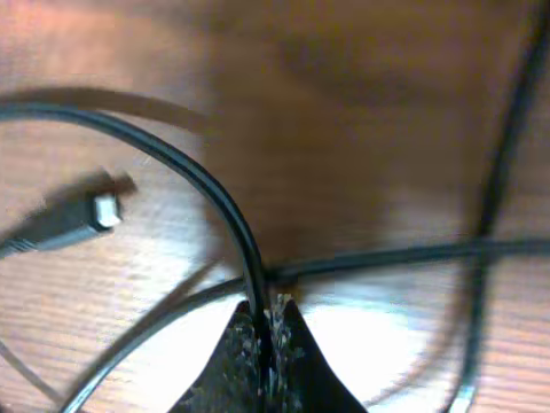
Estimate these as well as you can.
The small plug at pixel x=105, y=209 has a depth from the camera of 97 millimetres.
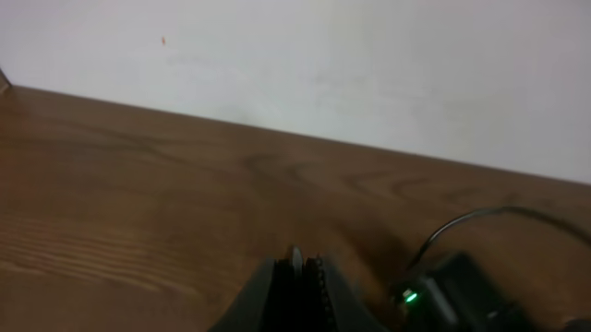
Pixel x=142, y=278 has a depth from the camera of 419 millimetres.
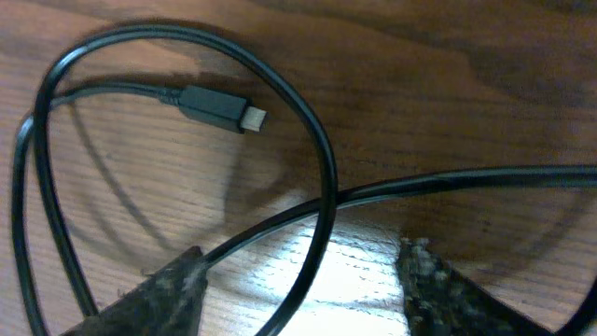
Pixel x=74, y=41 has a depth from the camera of 106 millimetres.
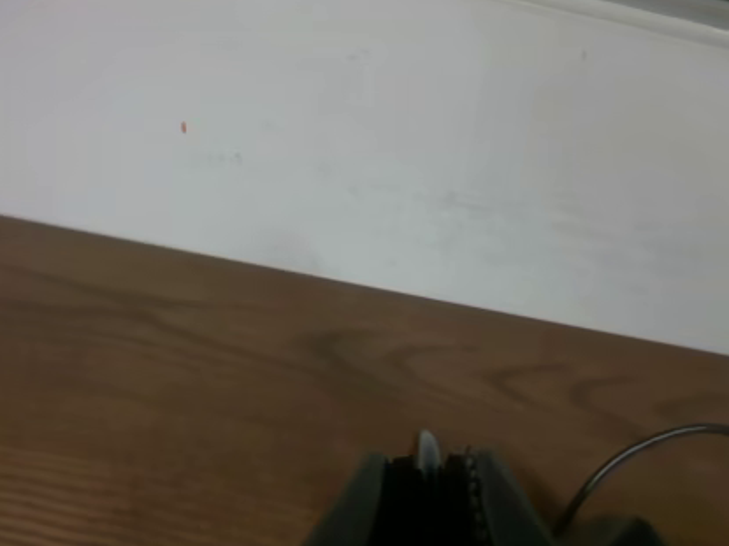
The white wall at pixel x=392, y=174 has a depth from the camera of 592 millimetres.
